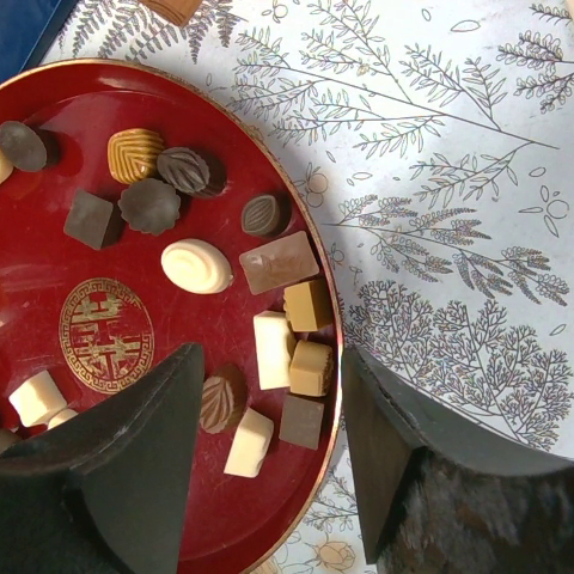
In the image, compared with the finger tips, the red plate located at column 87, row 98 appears higher.
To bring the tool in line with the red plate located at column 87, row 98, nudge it left.
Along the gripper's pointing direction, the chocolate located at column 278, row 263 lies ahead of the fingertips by 9 centimeters.
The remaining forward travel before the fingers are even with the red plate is 19 centimeters.
